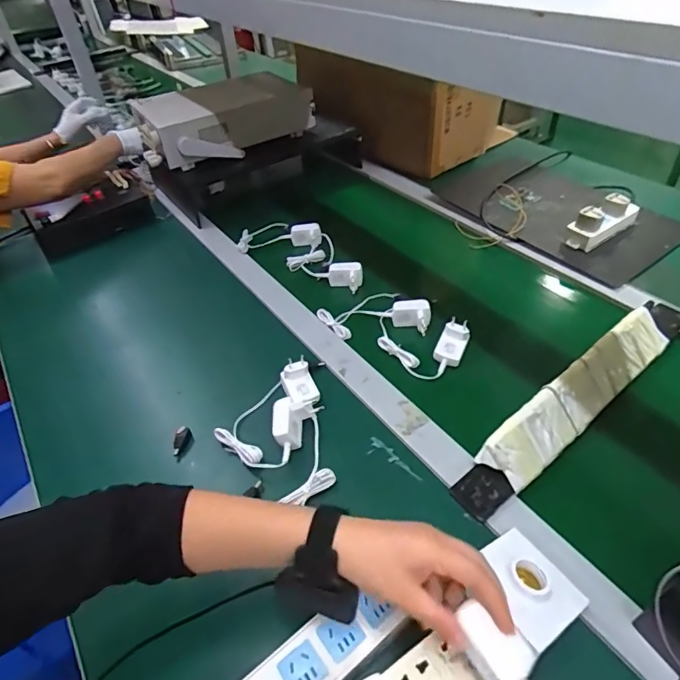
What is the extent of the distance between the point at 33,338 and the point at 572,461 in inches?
39.43

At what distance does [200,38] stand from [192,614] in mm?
2512

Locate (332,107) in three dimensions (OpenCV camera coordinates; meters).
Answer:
(-0.018, -0.584, 1.156)

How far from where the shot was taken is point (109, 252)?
37.36 inches

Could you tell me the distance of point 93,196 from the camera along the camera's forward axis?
979 millimetres

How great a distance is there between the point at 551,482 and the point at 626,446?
0.104m

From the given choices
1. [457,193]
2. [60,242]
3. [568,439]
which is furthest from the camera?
[457,193]

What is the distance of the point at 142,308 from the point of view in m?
1.003

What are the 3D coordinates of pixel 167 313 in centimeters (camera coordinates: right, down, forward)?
(-37.2, -5.8, 102.0)

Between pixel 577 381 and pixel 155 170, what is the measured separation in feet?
2.787

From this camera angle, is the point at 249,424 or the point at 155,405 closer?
the point at 249,424

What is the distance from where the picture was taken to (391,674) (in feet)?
1.307

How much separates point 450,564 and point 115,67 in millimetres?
2229

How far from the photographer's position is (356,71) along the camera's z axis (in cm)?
100.6

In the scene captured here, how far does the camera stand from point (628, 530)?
598 millimetres

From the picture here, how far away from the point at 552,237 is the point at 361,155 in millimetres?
496

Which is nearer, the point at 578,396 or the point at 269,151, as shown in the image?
the point at 578,396

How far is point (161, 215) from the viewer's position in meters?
1.041

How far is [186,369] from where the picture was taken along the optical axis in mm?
1086

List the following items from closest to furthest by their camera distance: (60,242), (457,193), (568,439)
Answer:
(568,439)
(60,242)
(457,193)

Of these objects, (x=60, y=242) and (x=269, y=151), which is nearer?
(x=60, y=242)

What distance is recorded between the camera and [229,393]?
3.650 ft

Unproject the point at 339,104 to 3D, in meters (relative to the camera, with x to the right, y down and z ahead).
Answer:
(-0.001, -0.586, 1.147)
